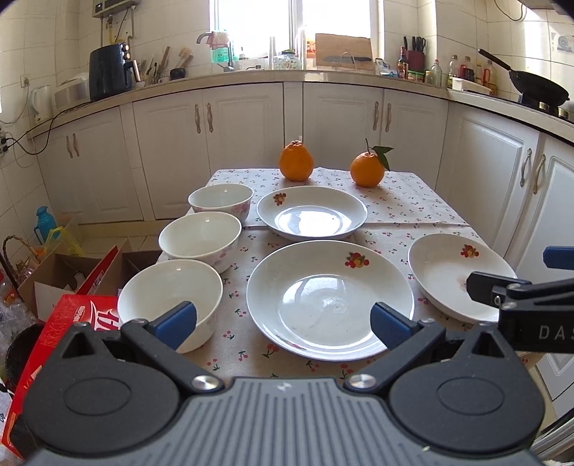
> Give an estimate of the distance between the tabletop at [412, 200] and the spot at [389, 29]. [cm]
150.3 centimetres
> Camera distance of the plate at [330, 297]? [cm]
30.5 centimetres
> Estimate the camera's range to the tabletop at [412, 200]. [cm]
54.4 centimetres
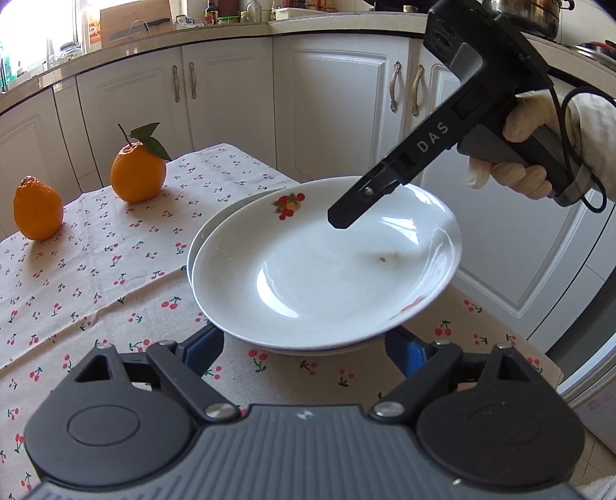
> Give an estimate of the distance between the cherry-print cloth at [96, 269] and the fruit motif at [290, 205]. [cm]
21.3 centimetres
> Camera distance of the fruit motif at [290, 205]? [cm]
23.5 centimetres
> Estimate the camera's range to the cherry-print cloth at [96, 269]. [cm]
24.2 centimetres
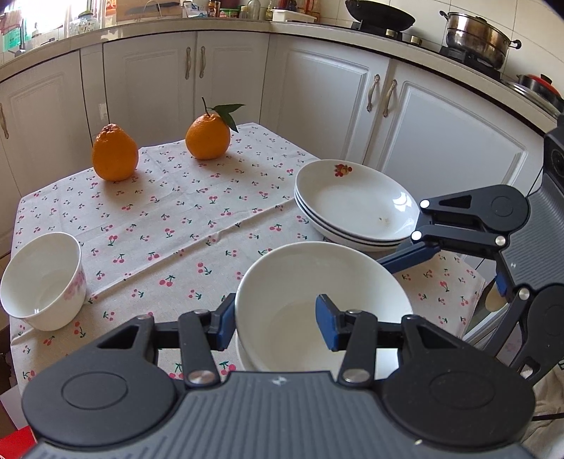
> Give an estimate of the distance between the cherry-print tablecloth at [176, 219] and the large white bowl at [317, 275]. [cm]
21.8 centimetres
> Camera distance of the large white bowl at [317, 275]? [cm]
19.0 centimetres
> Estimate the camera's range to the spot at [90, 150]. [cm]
79.6 centimetres
